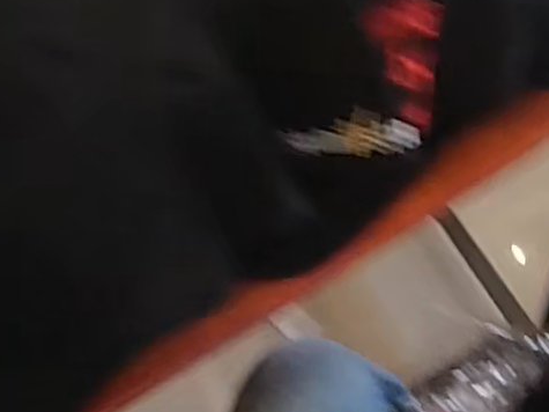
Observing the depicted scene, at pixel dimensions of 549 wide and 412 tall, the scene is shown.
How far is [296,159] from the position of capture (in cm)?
31.6

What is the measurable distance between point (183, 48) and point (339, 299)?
777 mm

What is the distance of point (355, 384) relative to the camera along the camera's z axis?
0.577 m

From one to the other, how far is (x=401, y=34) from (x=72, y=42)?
0.109 metres

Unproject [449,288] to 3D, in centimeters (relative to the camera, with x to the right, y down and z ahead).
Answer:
(22.5, 10.7, 97.7)

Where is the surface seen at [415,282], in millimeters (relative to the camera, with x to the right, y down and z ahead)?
(183, 100, 992)

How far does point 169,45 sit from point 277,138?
0.059 meters

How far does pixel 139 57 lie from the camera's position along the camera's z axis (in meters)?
0.267

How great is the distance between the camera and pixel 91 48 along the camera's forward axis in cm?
26.5

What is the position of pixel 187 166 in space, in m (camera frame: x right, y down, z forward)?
(-0.029, -0.014, 0.286)

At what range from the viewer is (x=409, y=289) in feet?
3.267

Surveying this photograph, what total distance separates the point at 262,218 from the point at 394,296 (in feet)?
2.325

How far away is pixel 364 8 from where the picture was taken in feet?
0.898

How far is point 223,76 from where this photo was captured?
0.273 m

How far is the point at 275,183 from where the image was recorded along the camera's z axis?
317 mm

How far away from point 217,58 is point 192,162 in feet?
0.127

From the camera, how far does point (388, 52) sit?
288 millimetres

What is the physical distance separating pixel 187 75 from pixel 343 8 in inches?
2.25
